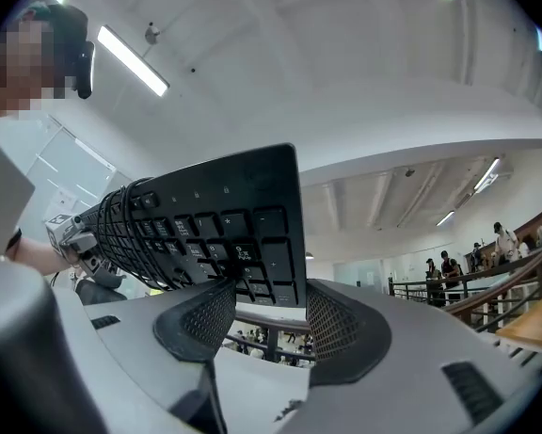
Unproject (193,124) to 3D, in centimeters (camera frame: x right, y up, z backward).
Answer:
(-134.9, 156.9, -195.9)

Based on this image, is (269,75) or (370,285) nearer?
(269,75)

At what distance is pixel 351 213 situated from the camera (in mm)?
4868

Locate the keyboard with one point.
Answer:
[212, 221]

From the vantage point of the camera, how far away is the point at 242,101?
166.3 centimetres

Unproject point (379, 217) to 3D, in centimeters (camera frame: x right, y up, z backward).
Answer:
(428.8, -5.7, -476.1)

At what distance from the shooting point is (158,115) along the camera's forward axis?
1705mm

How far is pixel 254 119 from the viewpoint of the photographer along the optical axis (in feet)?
6.244

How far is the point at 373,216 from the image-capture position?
187.30 inches

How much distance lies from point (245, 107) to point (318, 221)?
4797 millimetres

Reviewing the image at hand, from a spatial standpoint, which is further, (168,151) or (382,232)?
(382,232)

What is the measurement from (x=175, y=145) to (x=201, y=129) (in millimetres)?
674

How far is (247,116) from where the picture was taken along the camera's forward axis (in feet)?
6.118

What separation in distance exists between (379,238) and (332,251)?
2.287m

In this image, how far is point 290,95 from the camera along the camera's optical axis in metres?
1.562

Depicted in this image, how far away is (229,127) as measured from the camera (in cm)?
203.0

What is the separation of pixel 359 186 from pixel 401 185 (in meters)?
1.322

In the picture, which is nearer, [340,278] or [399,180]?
[399,180]
